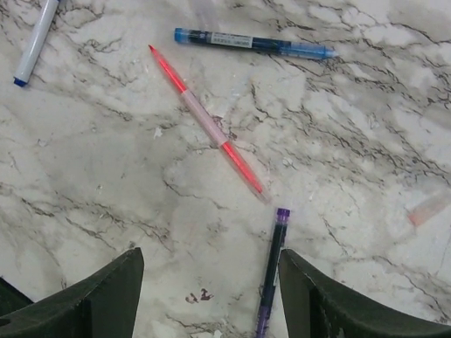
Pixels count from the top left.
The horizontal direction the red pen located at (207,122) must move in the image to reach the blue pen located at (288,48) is right.
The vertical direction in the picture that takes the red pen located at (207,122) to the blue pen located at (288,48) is up.
